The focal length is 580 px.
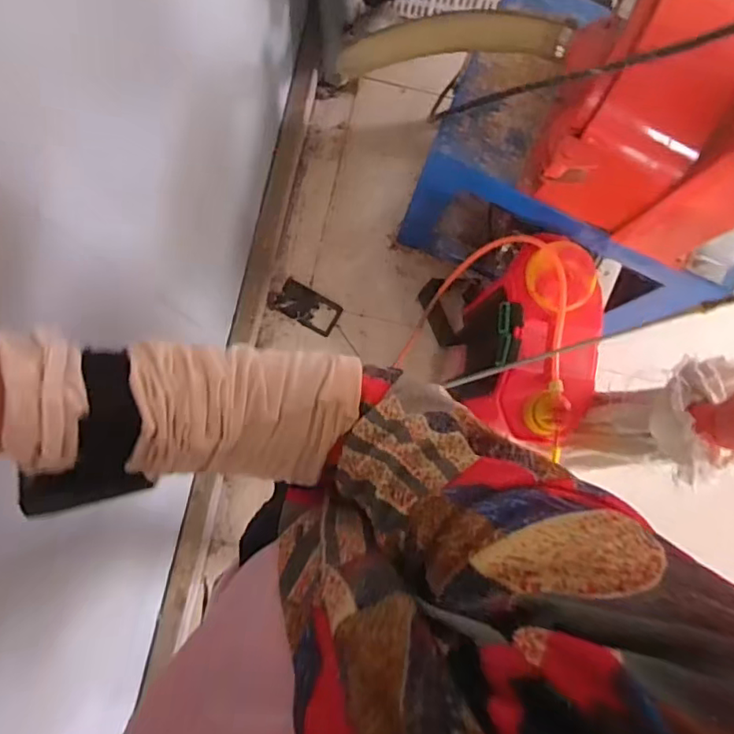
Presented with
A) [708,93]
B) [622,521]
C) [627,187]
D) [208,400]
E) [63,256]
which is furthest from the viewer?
[627,187]

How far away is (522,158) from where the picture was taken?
3.177 feet

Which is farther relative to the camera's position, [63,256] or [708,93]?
[708,93]

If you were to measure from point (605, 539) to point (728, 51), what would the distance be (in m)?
0.754

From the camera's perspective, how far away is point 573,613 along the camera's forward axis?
0.190 meters

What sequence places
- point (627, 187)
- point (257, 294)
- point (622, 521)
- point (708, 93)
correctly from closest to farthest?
point (622, 521)
point (708, 93)
point (627, 187)
point (257, 294)

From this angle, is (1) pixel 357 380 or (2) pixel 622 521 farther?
(1) pixel 357 380

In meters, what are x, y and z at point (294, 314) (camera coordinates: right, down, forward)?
(-0.179, -0.130, 1.447)

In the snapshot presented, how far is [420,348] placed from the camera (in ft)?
4.961

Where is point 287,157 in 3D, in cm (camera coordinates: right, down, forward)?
(-19.2, -50.1, 139.9)

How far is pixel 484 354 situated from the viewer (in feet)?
4.632

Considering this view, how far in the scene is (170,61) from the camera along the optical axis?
0.714 meters

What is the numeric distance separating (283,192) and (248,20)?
0.476m

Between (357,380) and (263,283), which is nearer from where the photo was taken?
(357,380)

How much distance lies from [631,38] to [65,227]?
0.683m

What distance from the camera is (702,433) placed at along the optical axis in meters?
0.699

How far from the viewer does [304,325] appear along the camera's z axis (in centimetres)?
144.3

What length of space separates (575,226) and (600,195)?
0.086 metres

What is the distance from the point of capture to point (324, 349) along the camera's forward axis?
4.706 feet

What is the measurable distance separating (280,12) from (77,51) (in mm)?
711

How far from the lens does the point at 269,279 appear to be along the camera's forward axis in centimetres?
143.9

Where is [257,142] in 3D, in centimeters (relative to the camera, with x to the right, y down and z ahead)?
(-22.7, -46.6, 121.3)

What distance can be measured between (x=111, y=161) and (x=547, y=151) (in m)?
0.557
